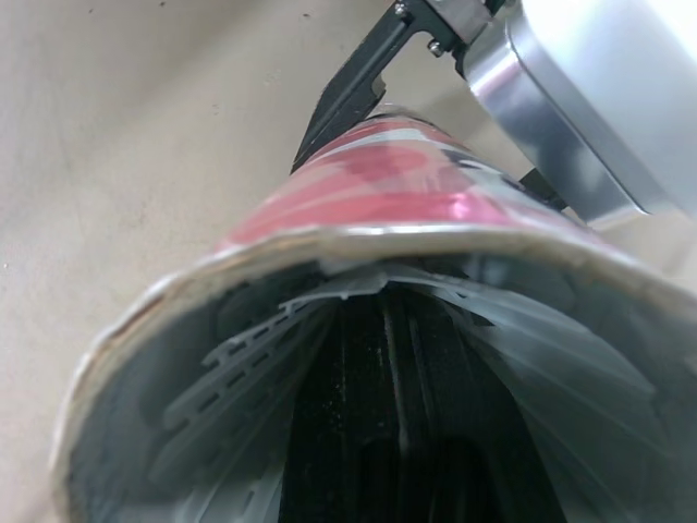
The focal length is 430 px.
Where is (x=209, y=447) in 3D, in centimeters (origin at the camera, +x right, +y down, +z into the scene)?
(-2.1, 2.8, 6.5)

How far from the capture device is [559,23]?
6.7 centimetres

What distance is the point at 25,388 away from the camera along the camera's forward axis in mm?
155

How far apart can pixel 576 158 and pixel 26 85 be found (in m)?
0.18

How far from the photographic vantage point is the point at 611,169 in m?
0.07

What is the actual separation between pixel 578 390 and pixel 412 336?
0.03 metres

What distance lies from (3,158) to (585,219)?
0.18 m

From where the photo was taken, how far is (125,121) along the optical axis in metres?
0.16

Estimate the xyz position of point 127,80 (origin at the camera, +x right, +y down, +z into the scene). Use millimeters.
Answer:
(-83, -68, 158)

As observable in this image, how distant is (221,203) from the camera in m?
0.17

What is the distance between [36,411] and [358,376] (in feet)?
0.51

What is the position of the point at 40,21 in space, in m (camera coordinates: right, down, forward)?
(-0.111, -0.086, 0.151)

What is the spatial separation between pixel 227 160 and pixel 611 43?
0.14 meters

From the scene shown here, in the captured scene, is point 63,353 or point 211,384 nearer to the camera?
point 211,384

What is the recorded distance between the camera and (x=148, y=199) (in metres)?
0.16

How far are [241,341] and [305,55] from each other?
0.14m

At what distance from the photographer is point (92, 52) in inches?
6.09

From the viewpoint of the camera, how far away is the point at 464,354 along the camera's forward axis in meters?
0.07

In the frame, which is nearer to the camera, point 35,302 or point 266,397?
point 266,397

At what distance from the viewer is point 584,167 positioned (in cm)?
7.8

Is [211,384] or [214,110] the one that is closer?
[211,384]
